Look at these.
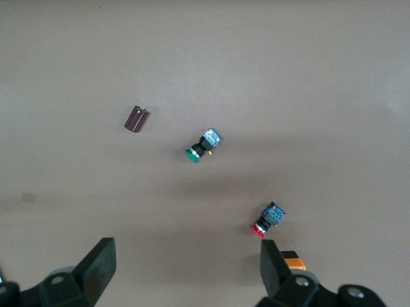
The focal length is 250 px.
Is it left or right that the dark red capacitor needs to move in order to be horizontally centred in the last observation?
right
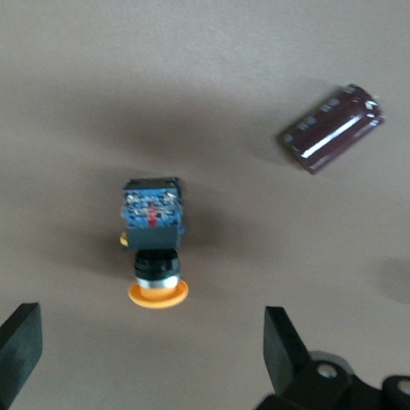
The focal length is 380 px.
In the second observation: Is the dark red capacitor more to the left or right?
right
